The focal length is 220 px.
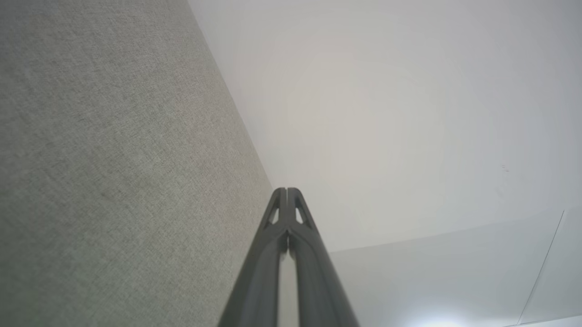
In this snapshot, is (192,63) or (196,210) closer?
(196,210)

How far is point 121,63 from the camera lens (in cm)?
17.9

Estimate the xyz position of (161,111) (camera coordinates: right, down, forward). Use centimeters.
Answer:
(-12.4, -4.2, 20.8)

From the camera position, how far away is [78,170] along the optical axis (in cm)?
12.9

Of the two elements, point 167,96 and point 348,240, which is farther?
point 348,240

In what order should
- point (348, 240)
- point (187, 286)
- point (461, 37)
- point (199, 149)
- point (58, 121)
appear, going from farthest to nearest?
point (348, 240) > point (461, 37) > point (199, 149) > point (187, 286) > point (58, 121)

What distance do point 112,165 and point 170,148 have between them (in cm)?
5.9

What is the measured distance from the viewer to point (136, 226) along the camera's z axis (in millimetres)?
154

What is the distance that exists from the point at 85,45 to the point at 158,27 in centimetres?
11.0

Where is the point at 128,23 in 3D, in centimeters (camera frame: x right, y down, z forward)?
(-15.3, -12.5, 20.0)

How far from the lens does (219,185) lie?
26.3 centimetres

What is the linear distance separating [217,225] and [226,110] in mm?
190

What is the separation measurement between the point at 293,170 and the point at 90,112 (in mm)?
551

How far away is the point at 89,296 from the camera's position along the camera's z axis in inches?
4.65

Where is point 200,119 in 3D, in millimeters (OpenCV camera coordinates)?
(-111, -44, 266)

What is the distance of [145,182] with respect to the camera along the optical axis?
0.558 feet

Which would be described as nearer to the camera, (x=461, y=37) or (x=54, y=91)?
(x=54, y=91)

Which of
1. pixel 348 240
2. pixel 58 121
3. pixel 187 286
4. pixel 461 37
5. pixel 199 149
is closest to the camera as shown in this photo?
pixel 58 121

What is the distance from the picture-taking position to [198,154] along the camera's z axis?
24.2 centimetres

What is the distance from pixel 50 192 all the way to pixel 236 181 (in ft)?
0.656

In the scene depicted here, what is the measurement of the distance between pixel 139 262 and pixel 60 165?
3.16 inches

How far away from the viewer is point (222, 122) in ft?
1.052

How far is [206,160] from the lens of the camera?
0.830 ft
